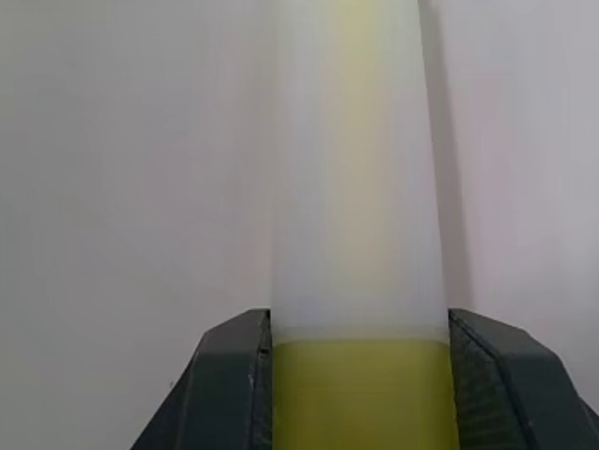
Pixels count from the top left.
Input: distance from camera to the point at (x=233, y=445)? Reply in plain English.
Output: The camera sees the point at (x=233, y=445) at a depth of 6.3 centimeters.
Input: camera to the point at (x=197, y=105) distance pls
Reply in plain English.
Output: The point at (x=197, y=105) sits 12.1 centimeters from the camera.
Input: Estimate how far from the lens the point at (x=413, y=178) is. Reply in plain English.
Output: The depth of the point at (x=413, y=178) is 10.0 centimeters.
